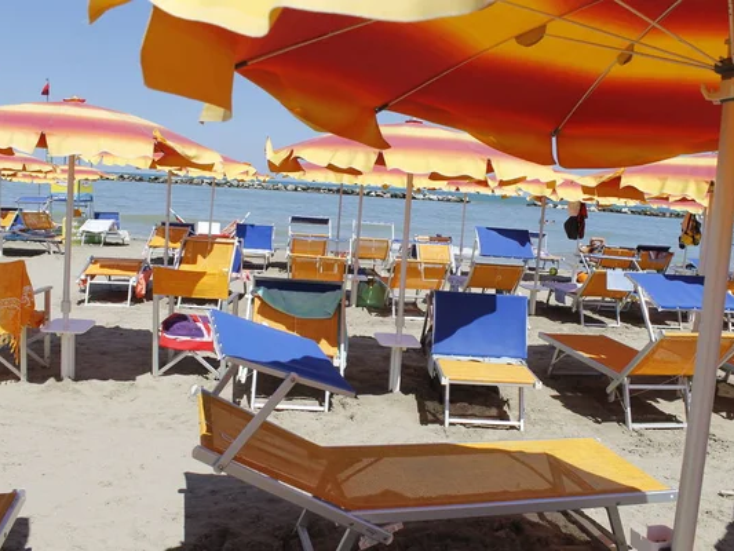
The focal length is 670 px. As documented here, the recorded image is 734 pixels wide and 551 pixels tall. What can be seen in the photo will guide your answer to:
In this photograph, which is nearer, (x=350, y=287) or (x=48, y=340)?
(x=48, y=340)

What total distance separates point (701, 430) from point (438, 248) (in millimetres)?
9790

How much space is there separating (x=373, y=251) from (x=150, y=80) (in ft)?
37.3

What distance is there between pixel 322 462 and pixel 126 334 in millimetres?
4693

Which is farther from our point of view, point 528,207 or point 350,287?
point 528,207

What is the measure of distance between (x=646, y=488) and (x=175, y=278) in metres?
4.12

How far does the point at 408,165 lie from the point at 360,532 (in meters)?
2.73

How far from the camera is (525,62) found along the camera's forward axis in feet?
9.65

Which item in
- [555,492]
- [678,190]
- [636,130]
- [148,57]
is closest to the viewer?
[148,57]

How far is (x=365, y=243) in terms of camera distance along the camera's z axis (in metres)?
12.8

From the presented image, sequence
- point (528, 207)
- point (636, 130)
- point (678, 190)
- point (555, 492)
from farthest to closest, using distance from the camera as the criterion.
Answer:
point (528, 207)
point (678, 190)
point (636, 130)
point (555, 492)

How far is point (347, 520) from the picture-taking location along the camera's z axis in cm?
266

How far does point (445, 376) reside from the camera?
503 centimetres

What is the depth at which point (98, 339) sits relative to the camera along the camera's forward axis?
694 centimetres

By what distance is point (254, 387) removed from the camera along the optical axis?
5106 mm

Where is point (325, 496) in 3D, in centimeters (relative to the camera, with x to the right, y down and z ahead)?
(-17, 92, 278)

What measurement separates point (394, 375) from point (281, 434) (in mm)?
2479

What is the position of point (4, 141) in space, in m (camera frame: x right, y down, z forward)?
(-2.45, -0.91, 4.55)

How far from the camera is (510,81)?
121 inches

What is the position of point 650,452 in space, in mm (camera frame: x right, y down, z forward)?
(2035, 1270, 4818)

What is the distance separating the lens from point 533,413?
5538 millimetres

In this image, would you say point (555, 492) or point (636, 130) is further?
point (636, 130)

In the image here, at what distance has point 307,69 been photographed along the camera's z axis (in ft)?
8.22
